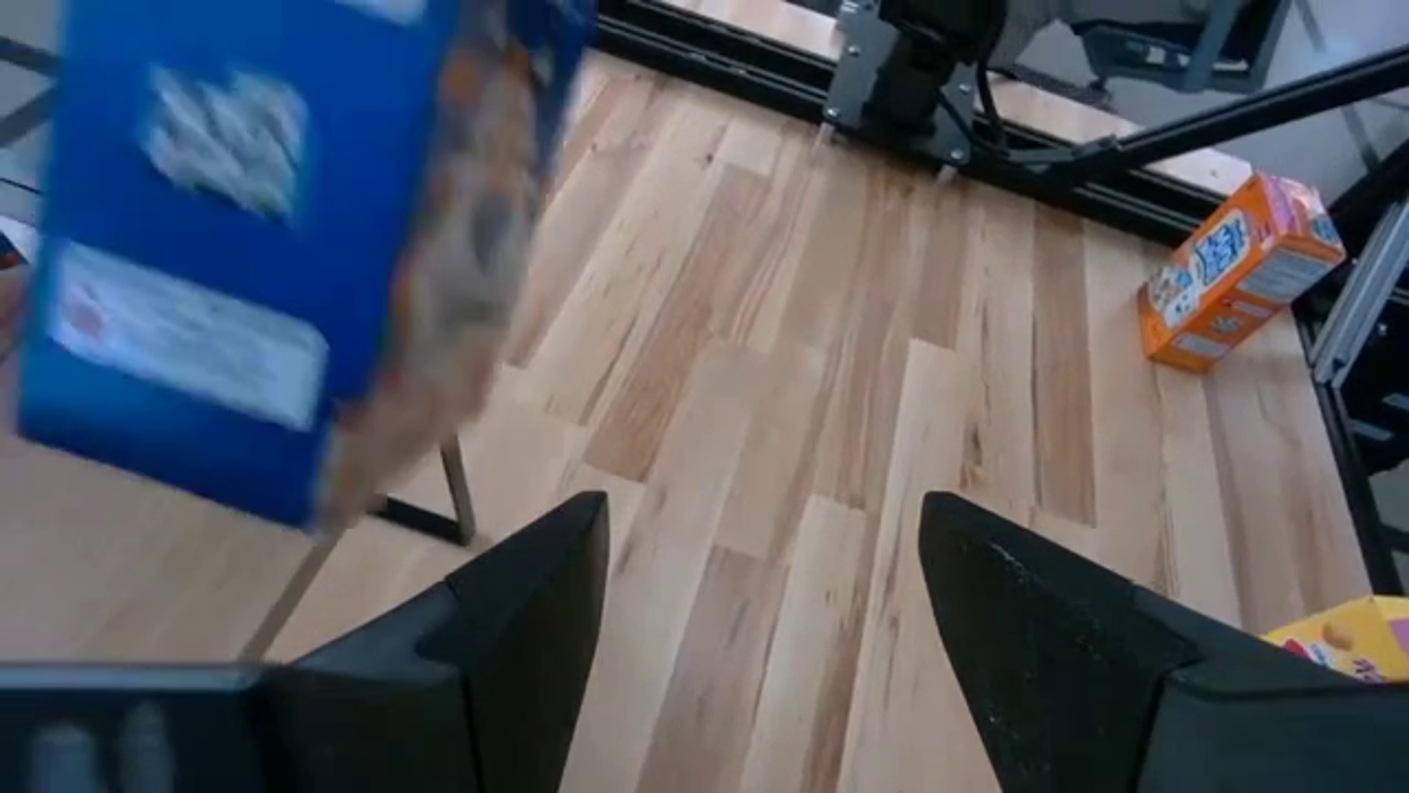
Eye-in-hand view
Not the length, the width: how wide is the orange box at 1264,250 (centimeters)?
7.8 cm
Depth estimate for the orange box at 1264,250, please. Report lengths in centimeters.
43.8 cm
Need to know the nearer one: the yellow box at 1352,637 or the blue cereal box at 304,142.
the blue cereal box
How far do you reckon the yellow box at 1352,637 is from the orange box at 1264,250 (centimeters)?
25.2 cm
